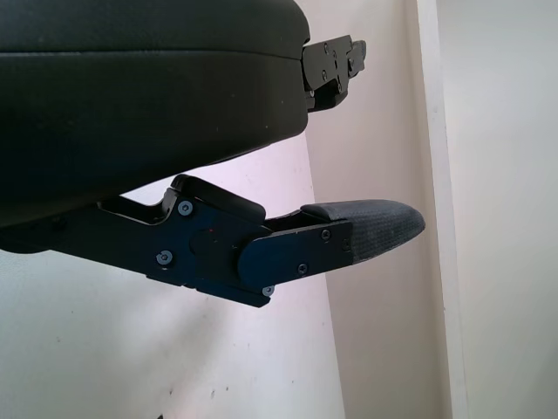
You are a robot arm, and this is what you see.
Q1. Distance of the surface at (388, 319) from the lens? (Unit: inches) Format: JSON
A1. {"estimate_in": 18.3}

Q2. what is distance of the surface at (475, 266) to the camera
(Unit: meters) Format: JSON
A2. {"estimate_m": 0.439}

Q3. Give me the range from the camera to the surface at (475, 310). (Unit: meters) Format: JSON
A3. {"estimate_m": 0.450}

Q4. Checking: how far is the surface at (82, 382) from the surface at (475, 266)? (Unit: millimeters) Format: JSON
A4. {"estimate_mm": 449}

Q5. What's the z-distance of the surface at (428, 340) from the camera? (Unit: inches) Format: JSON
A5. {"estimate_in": 18.0}

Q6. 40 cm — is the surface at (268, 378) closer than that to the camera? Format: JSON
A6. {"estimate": true}

